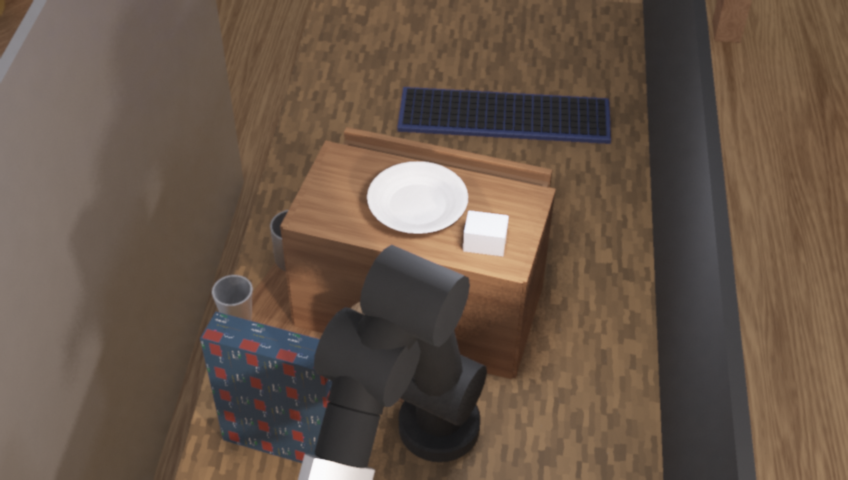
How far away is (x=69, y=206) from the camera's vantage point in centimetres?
193.2

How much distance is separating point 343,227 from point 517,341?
1.100ft

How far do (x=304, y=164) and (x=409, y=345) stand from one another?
2.773 feet

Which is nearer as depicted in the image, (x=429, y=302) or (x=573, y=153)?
(x=429, y=302)

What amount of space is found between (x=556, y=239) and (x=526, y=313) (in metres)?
0.321

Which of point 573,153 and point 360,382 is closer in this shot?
point 360,382

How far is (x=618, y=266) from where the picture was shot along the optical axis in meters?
2.074

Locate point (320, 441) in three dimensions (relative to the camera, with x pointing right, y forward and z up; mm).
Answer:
(-137, 1496, -266)

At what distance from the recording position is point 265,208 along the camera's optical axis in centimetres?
216.7

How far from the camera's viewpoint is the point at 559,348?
194.6 centimetres

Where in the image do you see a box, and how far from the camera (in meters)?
(485, 233), 1.725 meters

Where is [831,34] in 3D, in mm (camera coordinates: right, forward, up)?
(1332, 3701, 672)

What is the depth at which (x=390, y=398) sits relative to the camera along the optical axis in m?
1.505

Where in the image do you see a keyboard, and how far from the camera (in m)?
(505,115), 2.329 m

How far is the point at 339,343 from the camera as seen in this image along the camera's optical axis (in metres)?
1.490

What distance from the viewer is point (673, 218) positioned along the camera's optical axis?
1.889m

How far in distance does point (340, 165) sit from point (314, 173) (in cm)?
4.7

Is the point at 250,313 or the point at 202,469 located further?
the point at 250,313

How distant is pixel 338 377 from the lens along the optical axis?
150.1 centimetres
